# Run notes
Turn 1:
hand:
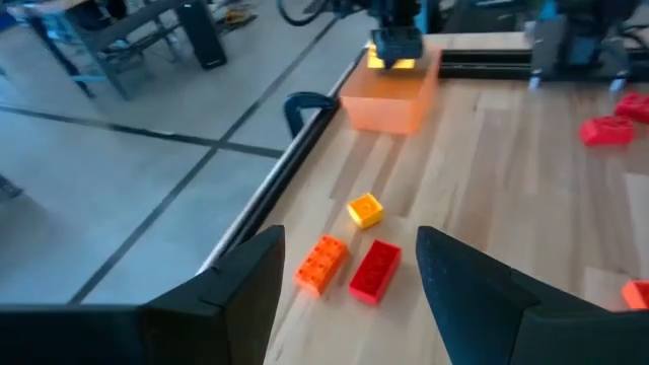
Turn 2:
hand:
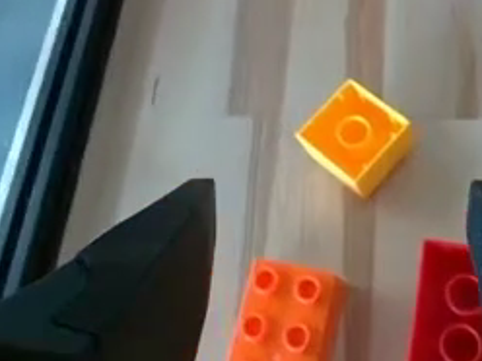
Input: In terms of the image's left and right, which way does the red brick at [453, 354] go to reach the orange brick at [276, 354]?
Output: Left
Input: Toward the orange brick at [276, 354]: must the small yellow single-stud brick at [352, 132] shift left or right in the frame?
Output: Left
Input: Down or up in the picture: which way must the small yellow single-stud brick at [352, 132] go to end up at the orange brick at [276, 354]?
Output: Down
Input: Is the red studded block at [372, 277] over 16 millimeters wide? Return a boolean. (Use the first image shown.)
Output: True
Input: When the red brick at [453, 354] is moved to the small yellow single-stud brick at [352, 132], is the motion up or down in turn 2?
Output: Up
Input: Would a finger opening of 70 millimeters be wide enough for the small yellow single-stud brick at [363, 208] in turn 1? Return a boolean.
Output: True
